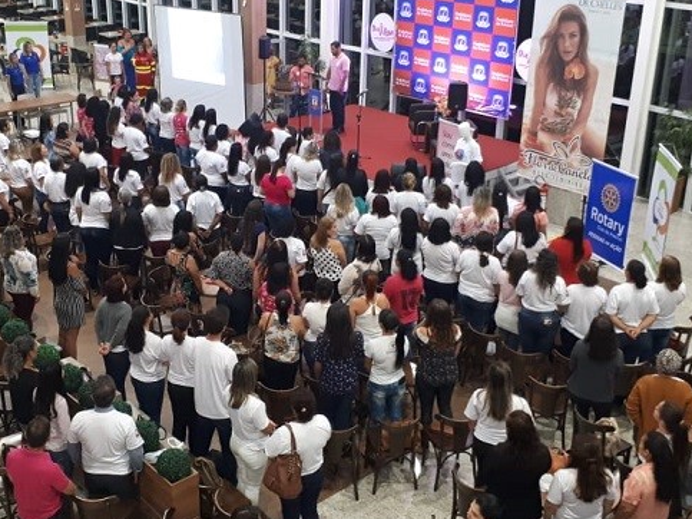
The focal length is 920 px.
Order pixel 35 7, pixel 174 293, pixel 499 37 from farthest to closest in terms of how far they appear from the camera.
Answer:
pixel 35 7 → pixel 499 37 → pixel 174 293

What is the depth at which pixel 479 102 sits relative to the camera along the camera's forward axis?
13.6 metres

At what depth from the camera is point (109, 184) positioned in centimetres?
1038

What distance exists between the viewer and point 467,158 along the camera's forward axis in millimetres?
10429

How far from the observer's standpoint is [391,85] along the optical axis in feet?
48.2

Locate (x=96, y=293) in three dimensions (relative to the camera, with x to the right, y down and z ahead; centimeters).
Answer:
(-251, 34, 908)

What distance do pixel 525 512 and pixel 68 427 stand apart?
8.54 feet

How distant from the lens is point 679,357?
6428mm

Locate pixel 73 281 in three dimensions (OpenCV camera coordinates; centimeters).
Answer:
(-210, 17, 695)

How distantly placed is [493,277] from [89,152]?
15.7 ft

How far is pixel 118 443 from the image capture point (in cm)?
504

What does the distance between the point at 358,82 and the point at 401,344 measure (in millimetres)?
10429

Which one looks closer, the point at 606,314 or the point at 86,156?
the point at 606,314

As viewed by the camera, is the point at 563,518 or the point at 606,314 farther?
the point at 606,314

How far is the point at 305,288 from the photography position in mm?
8205

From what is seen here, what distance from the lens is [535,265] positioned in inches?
269

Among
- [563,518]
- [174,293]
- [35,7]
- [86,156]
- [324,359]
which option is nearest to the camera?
[563,518]

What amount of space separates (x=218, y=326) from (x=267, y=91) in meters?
11.1

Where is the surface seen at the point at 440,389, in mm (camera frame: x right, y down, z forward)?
(646, 892, 6344)

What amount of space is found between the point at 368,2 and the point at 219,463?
10.9 meters

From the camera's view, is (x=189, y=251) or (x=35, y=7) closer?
(x=189, y=251)

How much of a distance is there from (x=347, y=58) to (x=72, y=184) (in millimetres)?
6394

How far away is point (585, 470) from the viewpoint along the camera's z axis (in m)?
4.65
